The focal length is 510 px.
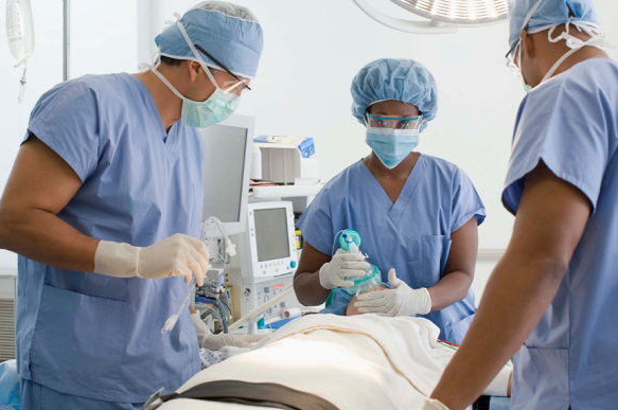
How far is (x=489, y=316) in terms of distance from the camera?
69 centimetres

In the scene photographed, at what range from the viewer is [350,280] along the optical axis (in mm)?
1510

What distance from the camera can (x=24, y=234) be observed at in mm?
1043

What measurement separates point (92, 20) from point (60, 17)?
0.22 m

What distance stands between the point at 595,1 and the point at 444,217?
2384 mm

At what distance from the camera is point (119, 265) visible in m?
1.09

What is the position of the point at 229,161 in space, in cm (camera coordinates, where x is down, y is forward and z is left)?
(-18, 216, 33)

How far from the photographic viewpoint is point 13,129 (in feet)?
9.50

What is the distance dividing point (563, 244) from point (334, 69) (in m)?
3.13

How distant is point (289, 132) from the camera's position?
3.68m

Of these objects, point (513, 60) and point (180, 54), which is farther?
point (180, 54)

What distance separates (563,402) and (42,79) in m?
3.13

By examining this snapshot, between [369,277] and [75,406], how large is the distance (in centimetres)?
83

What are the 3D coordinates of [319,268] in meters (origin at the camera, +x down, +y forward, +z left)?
(0.22, 1.74, -0.04)

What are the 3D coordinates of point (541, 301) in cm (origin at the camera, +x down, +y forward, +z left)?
(13, 68, -31)

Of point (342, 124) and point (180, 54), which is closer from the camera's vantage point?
point (180, 54)

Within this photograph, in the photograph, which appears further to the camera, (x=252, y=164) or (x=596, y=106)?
(x=252, y=164)

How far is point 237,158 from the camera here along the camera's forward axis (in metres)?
2.17

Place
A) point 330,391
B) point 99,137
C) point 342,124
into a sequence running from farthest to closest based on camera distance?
point 342,124, point 99,137, point 330,391

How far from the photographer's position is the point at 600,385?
29.0 inches

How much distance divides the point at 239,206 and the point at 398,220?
793 mm

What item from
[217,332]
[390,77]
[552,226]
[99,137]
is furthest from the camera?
[217,332]

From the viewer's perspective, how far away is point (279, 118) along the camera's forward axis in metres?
3.70
